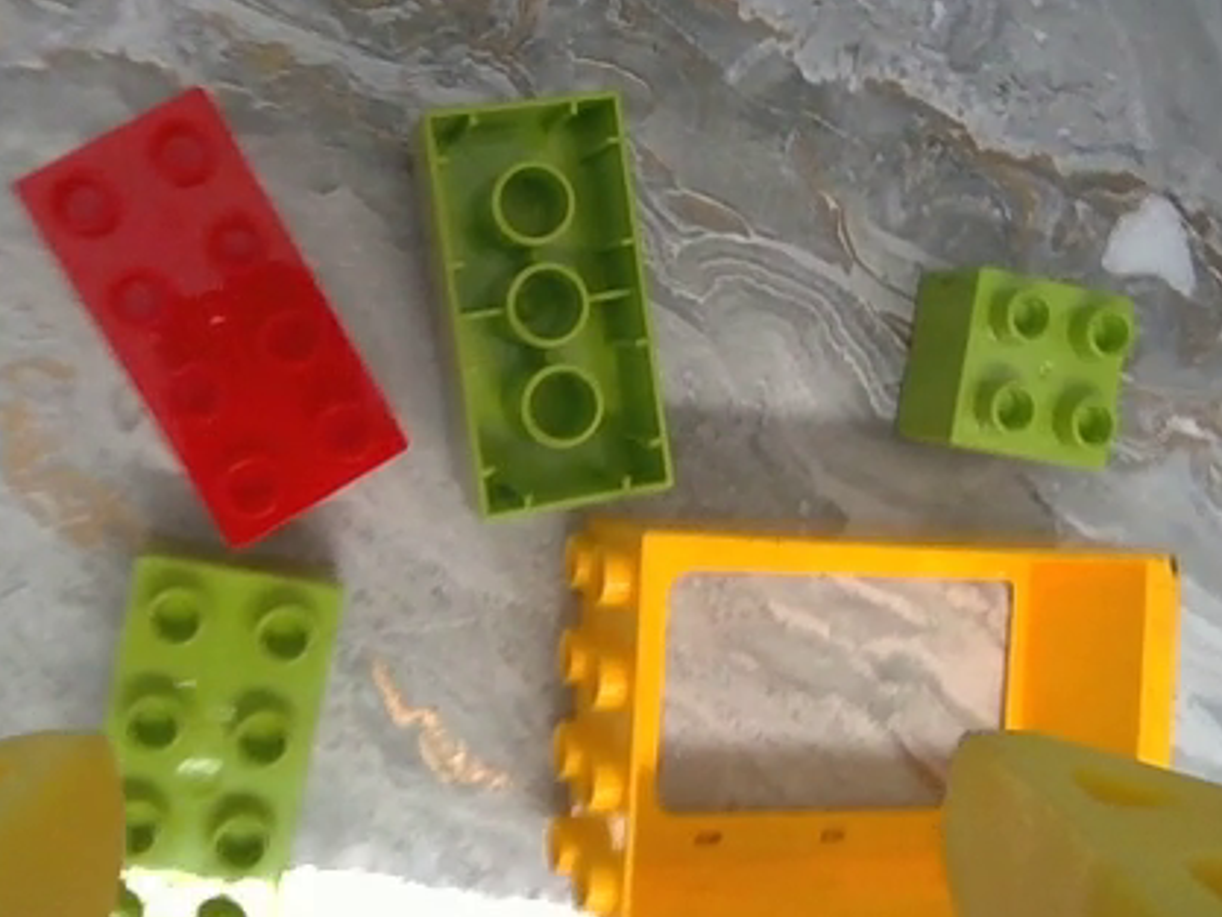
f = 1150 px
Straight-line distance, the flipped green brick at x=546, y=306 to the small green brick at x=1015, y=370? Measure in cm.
about 8.4 cm
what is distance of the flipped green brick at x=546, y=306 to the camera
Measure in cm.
about 18.5 cm
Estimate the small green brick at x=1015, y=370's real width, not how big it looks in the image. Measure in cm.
about 3.7 cm
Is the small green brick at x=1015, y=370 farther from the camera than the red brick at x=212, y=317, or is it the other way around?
the small green brick
